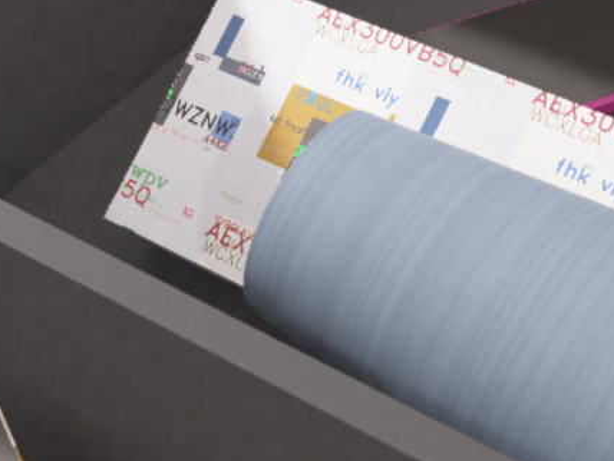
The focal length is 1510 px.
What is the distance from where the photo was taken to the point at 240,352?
0.312 metres

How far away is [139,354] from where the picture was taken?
33.0cm

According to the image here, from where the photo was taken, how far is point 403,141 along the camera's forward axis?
372mm

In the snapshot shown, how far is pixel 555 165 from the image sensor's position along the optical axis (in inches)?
16.68

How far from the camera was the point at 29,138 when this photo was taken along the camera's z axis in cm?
52.4

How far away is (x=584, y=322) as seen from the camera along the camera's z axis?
1.086 ft

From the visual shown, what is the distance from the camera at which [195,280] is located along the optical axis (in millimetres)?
492
